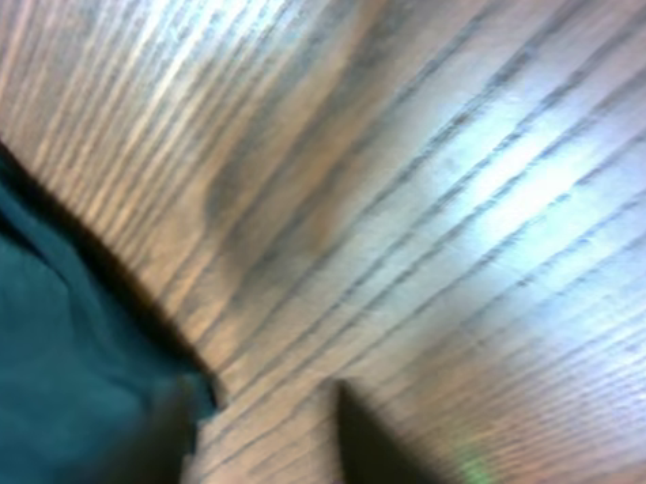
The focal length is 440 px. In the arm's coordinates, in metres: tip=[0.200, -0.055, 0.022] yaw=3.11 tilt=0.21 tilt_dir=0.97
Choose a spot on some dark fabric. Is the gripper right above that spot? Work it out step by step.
Dark fabric: pixel (2, 369)
Spot straight below the gripper: (273, 296)
Offset right in the picture ≈ -0.094 m
Offset up in the picture ≈ -0.042 m
Picture right, in the arm's axes = (cos(yaw), sin(yaw)) = (cos(3.11), sin(3.11)) = (-1.000, 0.032)
Picture up, in the arm's axes = (-sin(yaw), cos(yaw)) = (-0.032, -1.000)
Move = offset right × picture right + offset up × picture up = -0.094 × (-1.000, 0.032) + (-0.042) × (-0.032, -1.000) = (0.095, 0.039) m
Target = tip + move = (0.200, -0.055) + (0.095, 0.039) = (0.295, -0.016) m
Distance to move = √(0.095² + 0.039²) = 0.103 m
Lined up (within 0.02 m)? 0.103 ≥ 0.02, so no
